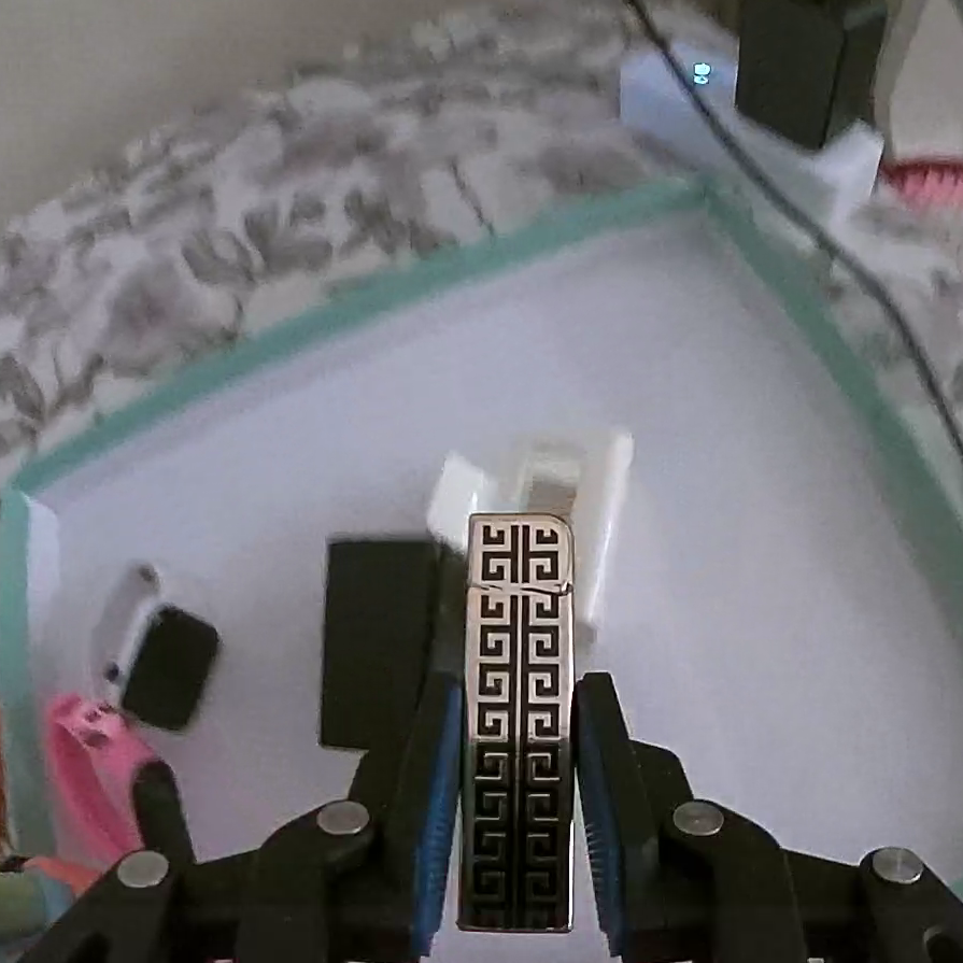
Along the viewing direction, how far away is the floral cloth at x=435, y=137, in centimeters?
That's 28.2 cm.
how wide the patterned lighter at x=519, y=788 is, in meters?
The patterned lighter at x=519, y=788: about 0.018 m.
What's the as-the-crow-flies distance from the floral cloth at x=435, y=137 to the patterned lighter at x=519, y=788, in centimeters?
Estimated: 29.2 cm.
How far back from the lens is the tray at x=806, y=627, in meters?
About 0.169 m.
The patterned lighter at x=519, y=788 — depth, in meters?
I'd estimate 0.108 m.
